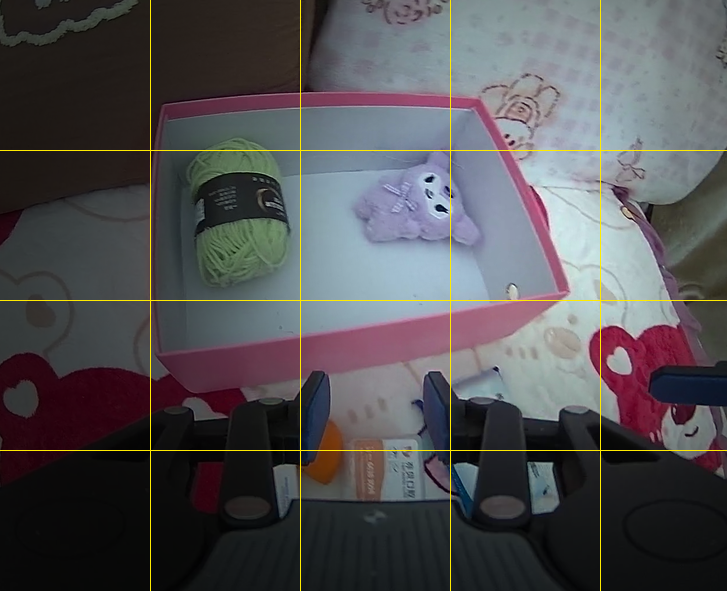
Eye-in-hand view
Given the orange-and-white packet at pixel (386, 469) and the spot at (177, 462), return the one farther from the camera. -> The orange-and-white packet at pixel (386, 469)
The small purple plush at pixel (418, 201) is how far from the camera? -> 39.0 centimeters
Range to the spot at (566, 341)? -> 40.6 centimeters
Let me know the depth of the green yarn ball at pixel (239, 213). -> 31.1 centimeters
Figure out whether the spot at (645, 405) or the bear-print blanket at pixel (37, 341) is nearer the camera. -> The bear-print blanket at pixel (37, 341)
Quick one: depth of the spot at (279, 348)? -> 24.9 centimeters
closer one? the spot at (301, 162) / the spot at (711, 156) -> The spot at (301, 162)
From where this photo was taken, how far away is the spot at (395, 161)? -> 42.9 centimeters
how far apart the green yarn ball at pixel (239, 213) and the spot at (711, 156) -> 66.9 centimeters
